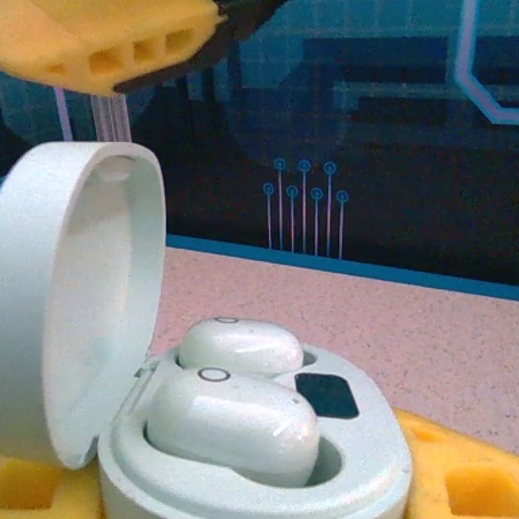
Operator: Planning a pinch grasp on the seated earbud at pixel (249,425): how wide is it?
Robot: 0.012 m
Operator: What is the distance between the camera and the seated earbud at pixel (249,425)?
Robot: 0.063 m
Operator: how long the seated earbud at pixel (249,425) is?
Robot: 0.021 m
